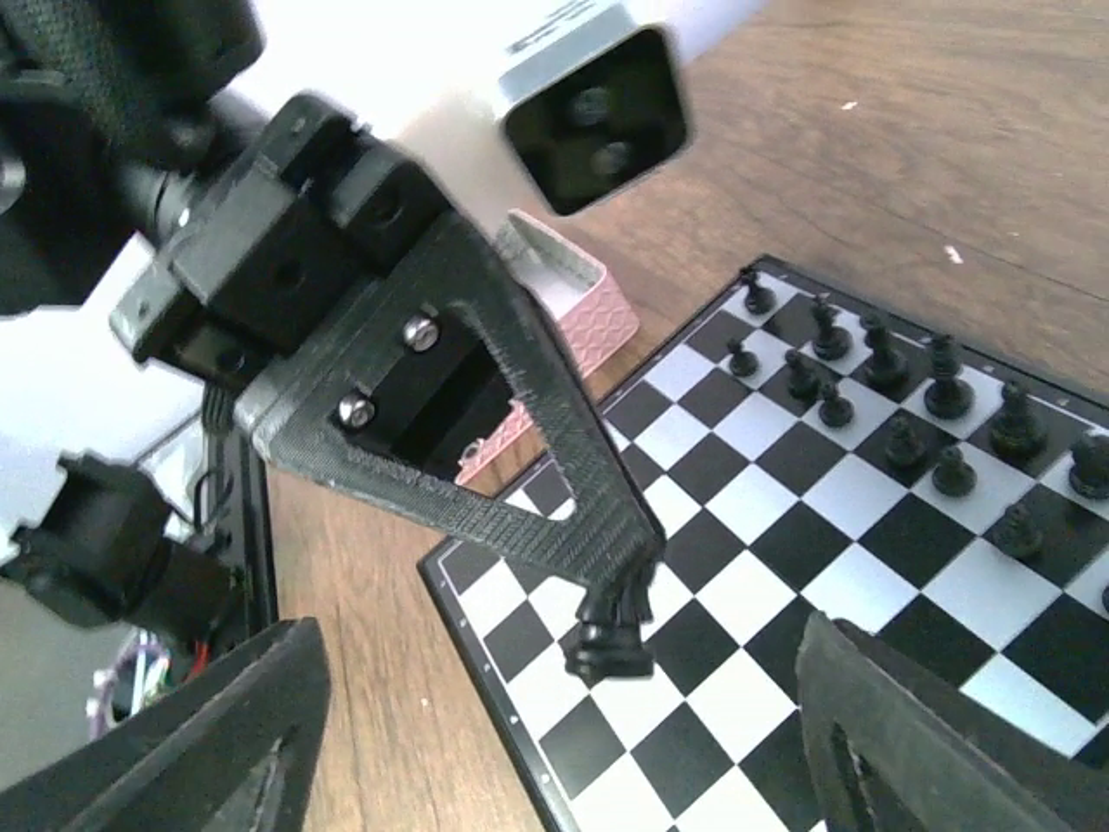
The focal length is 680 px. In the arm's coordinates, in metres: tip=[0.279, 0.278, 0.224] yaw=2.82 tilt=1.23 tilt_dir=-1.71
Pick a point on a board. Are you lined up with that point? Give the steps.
Board: at (787, 515)
Where the gripper would land if lowered straight down: below the image
Gap right in the image ≈ 0.019 m
Gap up in the image ≈ 0.135 m
Image right, in the arm's axes = (cos(yaw), sin(yaw)) = (cos(2.82), sin(2.82)) = (-0.949, 0.316)
Image up, in the arm's axes = (-sin(yaw), cos(yaw)) = (-0.316, -0.949)
Move = gap right × image right + gap up × image up = 0.019 × (-0.949, 0.316) + 0.135 × (-0.316, -0.949) = (-0.061, -0.122) m
New position = tip + move = (0.279, 0.278) + (-0.061, -0.122) = (0.218, 0.156) m
Distance to move = √((-0.061)² + (-0.122)²) = 0.136 m
Lined up (within 0.02 m)? 0.136 ≥ 0.02, so no
